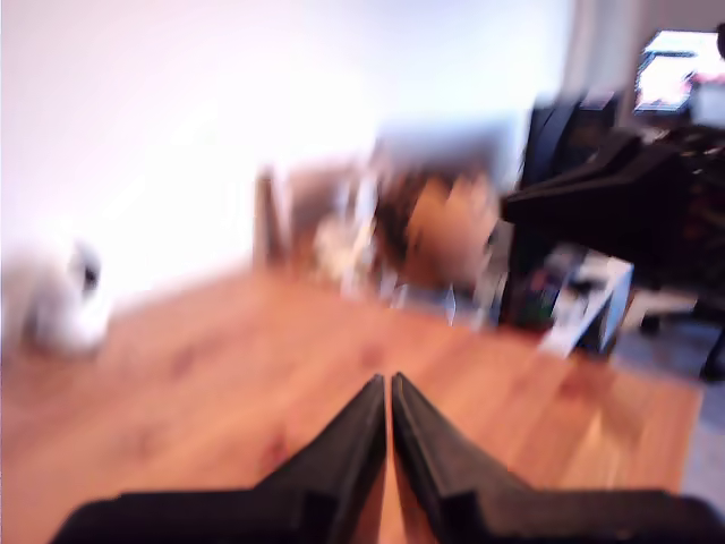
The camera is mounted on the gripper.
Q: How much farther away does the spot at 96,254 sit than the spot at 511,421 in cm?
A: 24.7
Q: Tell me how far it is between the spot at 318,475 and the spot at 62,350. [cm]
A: 62.5
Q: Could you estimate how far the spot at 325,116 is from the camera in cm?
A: 103.6
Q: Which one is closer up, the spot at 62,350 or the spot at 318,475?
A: spot at 318,475
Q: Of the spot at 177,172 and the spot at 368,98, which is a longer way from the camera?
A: spot at 368,98
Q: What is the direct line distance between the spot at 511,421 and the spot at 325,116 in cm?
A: 74.3
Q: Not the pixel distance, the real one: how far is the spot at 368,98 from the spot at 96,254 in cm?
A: 64.3
